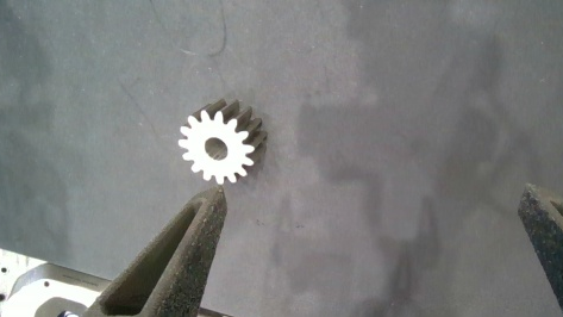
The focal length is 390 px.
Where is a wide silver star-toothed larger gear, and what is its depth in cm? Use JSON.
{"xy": [225, 136], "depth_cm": 24.4}
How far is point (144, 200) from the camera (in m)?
0.31
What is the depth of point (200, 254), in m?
0.10
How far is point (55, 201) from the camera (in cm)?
32.5
